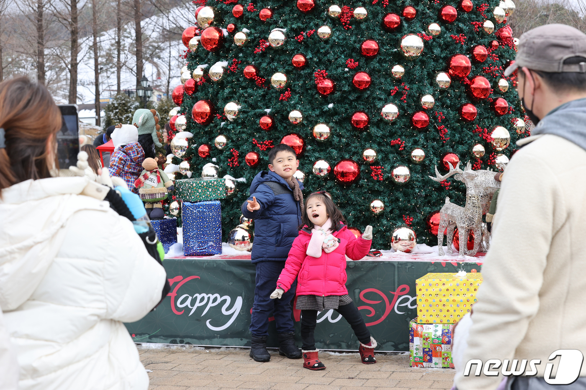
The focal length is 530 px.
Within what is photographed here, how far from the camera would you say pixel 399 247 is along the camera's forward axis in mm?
5590

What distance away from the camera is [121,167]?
243 inches

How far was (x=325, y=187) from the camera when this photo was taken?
6.09 meters

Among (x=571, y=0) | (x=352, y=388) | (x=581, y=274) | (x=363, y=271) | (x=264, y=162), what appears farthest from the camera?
(x=571, y=0)

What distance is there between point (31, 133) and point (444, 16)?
5.25 m

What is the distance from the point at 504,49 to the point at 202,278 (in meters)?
4.49

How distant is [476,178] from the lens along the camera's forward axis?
5.18 meters

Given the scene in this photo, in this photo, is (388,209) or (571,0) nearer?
(388,209)

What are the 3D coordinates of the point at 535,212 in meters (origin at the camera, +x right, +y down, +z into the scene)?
(0.71, 0.05, 1.56)

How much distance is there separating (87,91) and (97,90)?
133 feet

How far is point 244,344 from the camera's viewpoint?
214 inches

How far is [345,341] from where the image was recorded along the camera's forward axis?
5.21 m

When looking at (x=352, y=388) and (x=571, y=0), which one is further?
(x=571, y=0)

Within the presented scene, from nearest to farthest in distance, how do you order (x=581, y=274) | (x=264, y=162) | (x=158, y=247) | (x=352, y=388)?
(x=581, y=274), (x=158, y=247), (x=352, y=388), (x=264, y=162)

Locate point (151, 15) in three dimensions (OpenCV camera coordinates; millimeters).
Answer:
(-6654, -8452, 25109)

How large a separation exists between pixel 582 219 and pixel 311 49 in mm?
4946

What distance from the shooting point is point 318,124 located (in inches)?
237

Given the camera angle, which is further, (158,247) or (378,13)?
(378,13)

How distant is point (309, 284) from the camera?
15.3 ft

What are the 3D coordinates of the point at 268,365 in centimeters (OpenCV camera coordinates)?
(-23, 157, 494)

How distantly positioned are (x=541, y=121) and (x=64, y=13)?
21321mm

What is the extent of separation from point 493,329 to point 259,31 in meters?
5.37

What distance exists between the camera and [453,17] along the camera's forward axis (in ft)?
19.9
